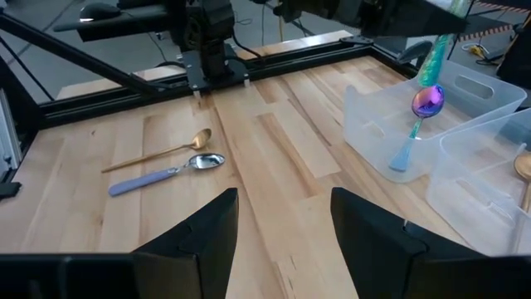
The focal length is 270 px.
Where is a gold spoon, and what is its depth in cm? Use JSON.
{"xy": [203, 135], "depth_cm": 42.7}
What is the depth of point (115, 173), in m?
0.402
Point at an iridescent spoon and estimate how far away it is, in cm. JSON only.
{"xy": [428, 100], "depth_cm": 40.5}
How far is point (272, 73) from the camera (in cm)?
59.2
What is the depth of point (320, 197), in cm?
33.9
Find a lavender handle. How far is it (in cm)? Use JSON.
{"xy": [133, 183], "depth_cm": 37.5}
